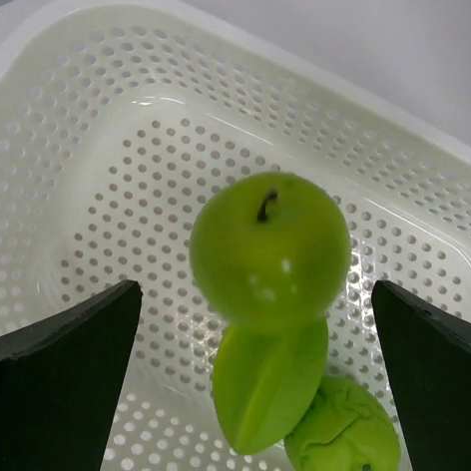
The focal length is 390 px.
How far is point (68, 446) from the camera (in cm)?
9.5
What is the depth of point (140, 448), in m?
0.224
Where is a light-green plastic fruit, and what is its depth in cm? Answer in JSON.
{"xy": [266, 375], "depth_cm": 21.5}
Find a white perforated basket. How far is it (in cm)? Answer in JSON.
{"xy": [122, 106], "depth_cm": 26.9}
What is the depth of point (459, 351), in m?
0.086
